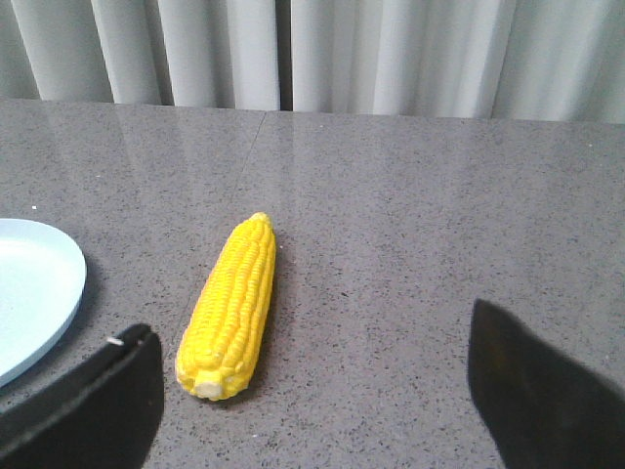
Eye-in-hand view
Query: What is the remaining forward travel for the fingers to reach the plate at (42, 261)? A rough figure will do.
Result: approximately 27 centimeters
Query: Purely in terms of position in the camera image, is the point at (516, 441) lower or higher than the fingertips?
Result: lower
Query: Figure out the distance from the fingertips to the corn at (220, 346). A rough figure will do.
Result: approximately 19 centimeters
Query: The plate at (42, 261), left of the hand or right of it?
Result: left
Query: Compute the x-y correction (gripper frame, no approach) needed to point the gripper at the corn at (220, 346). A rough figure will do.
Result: left: 6 centimeters, then down: 10 centimeters
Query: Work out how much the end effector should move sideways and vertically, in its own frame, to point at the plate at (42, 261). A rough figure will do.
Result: left: 23 centimeters, then down: 10 centimeters
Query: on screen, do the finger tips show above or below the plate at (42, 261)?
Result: below
